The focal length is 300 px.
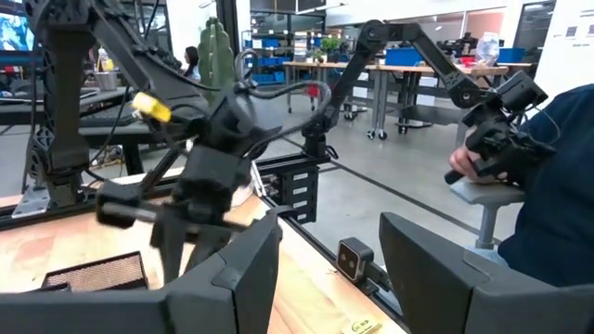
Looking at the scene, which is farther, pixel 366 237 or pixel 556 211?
pixel 366 237

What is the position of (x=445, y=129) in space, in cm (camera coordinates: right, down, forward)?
(233.0, -64.6, 475.9)

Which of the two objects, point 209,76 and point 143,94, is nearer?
point 143,94

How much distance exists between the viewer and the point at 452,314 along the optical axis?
0.064m

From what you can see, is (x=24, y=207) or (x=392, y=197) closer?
(x=24, y=207)

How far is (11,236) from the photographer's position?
0.523 metres

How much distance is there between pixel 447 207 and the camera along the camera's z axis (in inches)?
93.72

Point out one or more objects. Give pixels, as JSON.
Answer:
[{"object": "person", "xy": [557, 186]}]

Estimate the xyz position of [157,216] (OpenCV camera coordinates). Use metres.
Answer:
(-0.133, 0.044, 0.281)

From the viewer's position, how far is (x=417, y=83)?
4099mm

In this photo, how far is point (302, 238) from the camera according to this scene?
20.50 inches

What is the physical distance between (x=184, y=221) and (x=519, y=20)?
510.8 centimetres

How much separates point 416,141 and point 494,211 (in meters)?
3.487

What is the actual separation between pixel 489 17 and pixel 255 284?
17.762 ft

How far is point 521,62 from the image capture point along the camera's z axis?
11.824 feet

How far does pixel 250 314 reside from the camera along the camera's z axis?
0.069m

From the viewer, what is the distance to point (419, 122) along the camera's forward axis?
4.797 metres

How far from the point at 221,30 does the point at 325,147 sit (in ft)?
1.418
